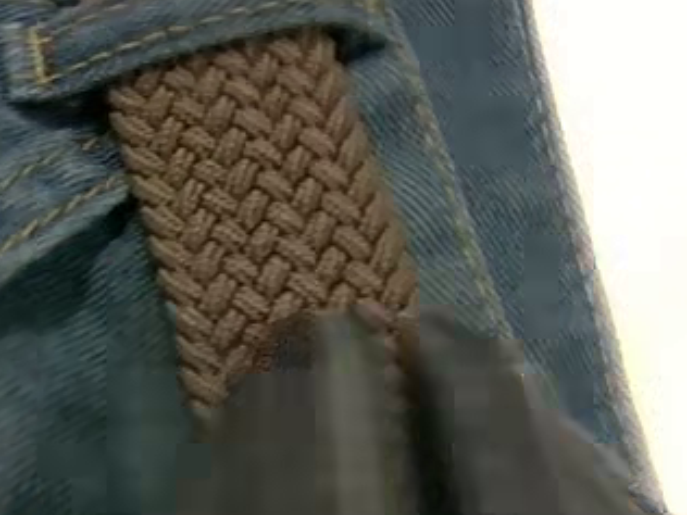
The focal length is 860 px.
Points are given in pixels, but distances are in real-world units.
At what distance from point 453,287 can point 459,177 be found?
0.019 m

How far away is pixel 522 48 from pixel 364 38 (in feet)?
0.083

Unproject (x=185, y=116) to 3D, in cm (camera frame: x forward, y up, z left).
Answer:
(10.1, 1.6, 1.9)

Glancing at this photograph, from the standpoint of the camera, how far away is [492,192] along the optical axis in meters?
0.117

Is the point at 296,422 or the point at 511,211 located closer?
the point at 296,422

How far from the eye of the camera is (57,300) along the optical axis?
9.5cm

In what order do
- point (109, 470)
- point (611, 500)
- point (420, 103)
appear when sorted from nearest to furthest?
point (611, 500), point (109, 470), point (420, 103)

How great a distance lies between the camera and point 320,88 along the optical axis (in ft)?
0.351

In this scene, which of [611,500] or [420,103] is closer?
[611,500]

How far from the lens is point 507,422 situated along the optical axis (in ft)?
0.224

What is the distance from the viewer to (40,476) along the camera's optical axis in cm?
8.6

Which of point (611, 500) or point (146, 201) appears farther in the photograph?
point (146, 201)

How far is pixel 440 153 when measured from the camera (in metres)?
0.113

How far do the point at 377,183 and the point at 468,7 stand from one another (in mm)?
37

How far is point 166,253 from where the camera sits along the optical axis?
0.318 ft

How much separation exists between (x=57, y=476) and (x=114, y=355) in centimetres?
1.5

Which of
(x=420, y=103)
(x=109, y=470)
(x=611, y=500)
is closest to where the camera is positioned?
(x=611, y=500)

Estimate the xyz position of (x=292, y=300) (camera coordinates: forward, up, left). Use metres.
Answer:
(0.095, -0.005, 0.006)

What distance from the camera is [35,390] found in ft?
0.294

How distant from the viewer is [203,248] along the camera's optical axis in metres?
0.097

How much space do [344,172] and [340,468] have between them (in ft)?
0.154

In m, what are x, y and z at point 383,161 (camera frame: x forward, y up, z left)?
(0.110, 0.012, -0.005)
